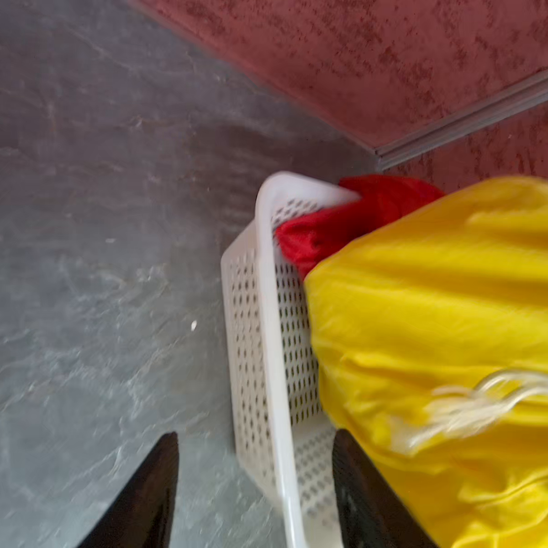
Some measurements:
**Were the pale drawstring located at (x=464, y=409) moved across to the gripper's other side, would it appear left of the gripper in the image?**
Yes.

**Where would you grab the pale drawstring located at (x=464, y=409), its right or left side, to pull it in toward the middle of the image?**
Left.

